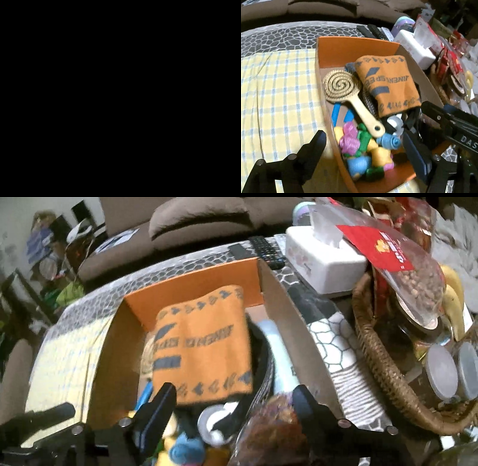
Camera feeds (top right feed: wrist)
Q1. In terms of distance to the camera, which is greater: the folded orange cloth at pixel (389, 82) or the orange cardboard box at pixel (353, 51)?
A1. It would be the orange cardboard box.

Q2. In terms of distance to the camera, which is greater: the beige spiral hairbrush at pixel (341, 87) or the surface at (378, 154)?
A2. It would be the beige spiral hairbrush at pixel (341, 87).

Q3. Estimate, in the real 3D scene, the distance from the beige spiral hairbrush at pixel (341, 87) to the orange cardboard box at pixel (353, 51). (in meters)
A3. Straight line: 0.102 m.

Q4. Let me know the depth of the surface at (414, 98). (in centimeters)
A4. Estimated at 23.7 cm.

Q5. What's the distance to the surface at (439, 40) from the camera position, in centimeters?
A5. That's 36.1 cm.

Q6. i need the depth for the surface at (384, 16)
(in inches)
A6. The camera is 38.3 in from the surface at (384, 16).

